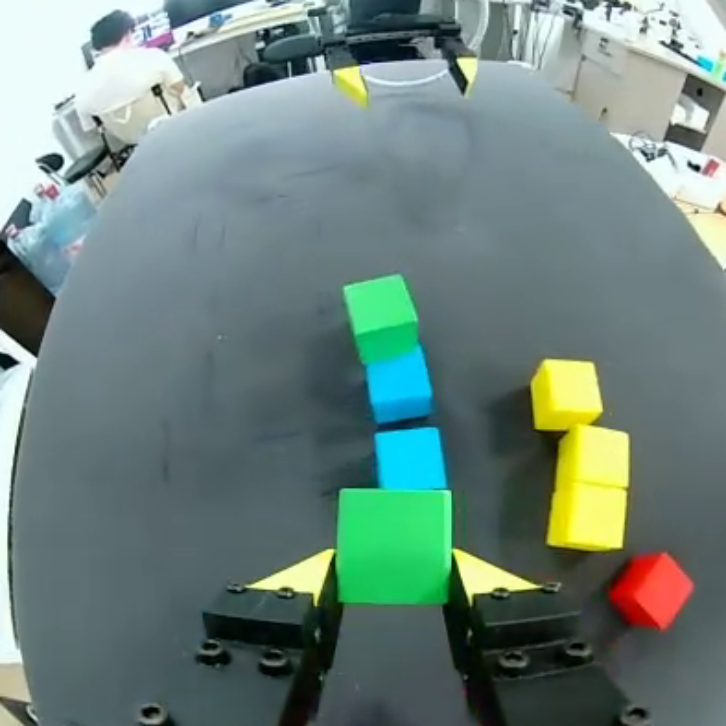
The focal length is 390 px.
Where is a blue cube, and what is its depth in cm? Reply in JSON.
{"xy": [408, 454], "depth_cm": 18.3}
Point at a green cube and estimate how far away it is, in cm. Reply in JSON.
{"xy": [393, 529], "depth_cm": 10.4}
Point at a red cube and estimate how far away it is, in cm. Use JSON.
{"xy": [651, 592], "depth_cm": 14.6}
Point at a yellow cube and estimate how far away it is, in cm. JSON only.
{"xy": [564, 389], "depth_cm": 19.1}
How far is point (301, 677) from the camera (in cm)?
6.4
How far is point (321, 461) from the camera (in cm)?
21.4
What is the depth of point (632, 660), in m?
0.156
